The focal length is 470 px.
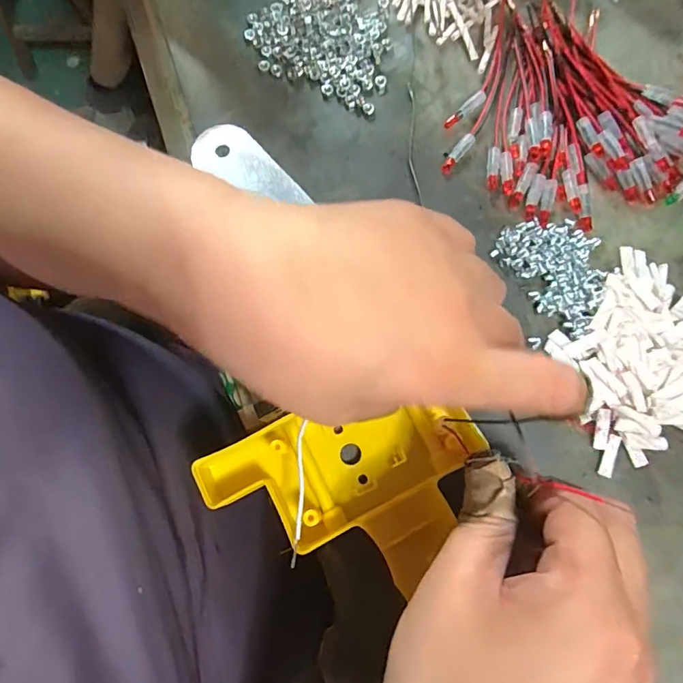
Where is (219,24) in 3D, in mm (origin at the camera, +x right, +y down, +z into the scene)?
(-76, -197, 294)

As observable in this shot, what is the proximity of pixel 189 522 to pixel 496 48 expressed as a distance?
12.75 inches

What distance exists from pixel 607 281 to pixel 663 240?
4.6 centimetres

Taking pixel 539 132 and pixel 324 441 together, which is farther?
pixel 539 132

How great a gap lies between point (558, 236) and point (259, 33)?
21.5 centimetres

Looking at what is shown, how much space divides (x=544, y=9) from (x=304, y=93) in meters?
0.151

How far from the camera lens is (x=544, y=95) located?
0.281 meters

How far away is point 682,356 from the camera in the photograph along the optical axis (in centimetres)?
24.4

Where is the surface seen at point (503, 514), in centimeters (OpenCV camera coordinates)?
(5.9, 6.3, 17.2)

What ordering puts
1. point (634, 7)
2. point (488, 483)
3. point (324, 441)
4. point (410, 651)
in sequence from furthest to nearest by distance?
point (634, 7), point (324, 441), point (488, 483), point (410, 651)

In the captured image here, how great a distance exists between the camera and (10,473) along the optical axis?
0.485 feet

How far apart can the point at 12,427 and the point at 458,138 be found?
0.260 m

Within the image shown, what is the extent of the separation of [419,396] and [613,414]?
14.2 centimetres

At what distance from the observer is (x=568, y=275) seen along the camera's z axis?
258mm

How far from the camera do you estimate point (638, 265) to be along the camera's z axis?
26.1cm

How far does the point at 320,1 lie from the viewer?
29.0 cm

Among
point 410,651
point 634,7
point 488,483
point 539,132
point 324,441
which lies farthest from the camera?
point 634,7

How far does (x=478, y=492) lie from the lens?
0.178 m

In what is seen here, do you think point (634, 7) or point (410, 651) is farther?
point (634, 7)

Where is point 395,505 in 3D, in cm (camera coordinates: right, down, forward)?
(2.4, 7.5, 21.6)

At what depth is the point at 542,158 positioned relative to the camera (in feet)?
0.880

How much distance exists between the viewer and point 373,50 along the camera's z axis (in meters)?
0.286
